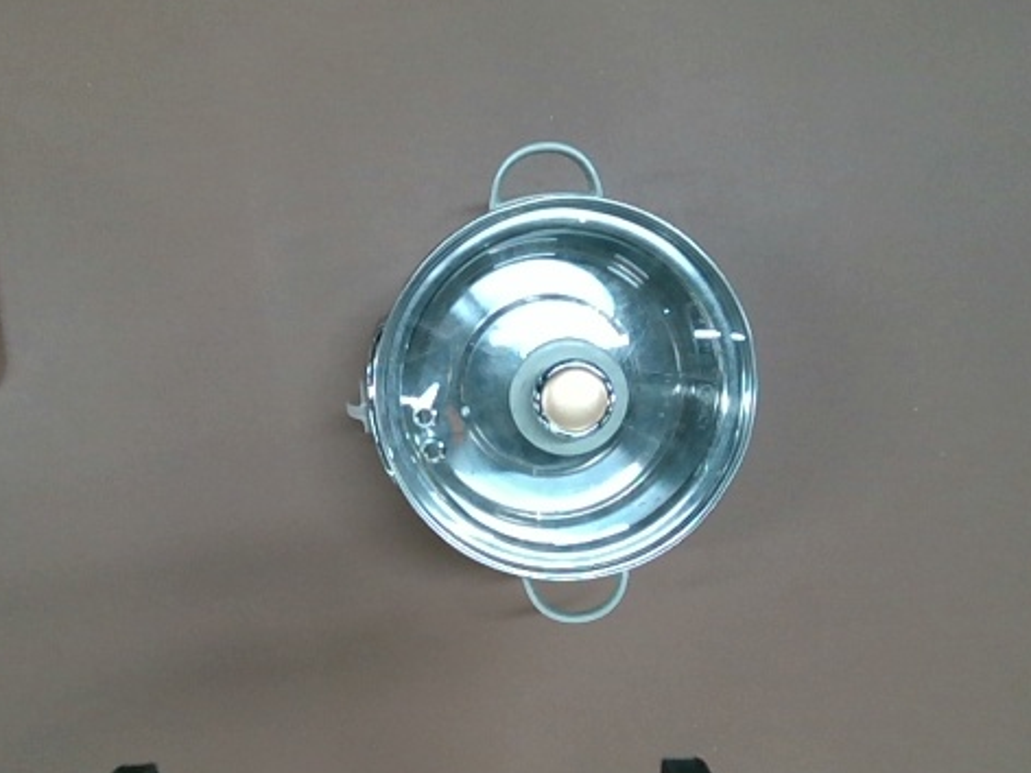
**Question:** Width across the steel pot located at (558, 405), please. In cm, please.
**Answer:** 23.9 cm

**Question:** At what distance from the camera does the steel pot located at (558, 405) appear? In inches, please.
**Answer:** 19.1 in

